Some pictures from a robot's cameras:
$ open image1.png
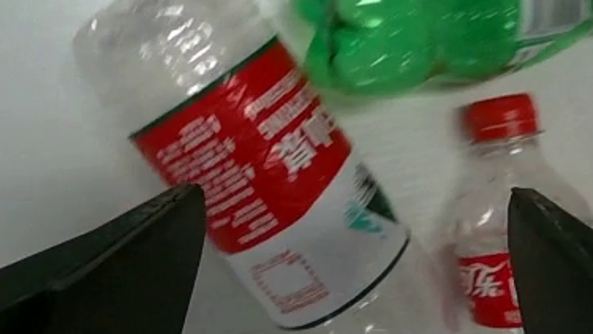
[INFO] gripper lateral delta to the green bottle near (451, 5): Right 31 millimeters
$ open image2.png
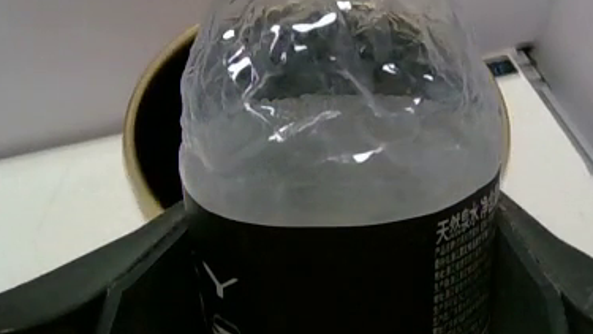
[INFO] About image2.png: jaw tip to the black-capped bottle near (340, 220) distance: 53 millimeters
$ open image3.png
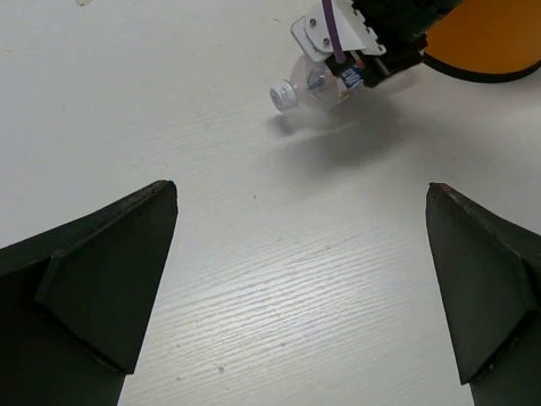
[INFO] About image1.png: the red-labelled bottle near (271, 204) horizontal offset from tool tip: Left 29 millimeters
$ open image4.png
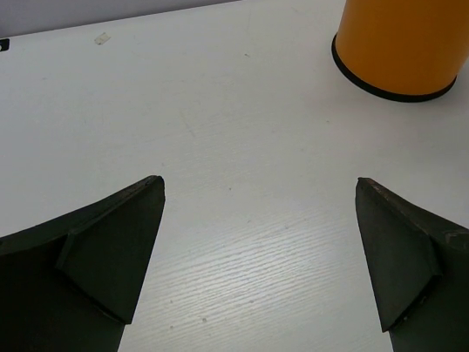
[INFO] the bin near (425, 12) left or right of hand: Right
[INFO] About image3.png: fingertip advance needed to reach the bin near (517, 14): 339 millimeters
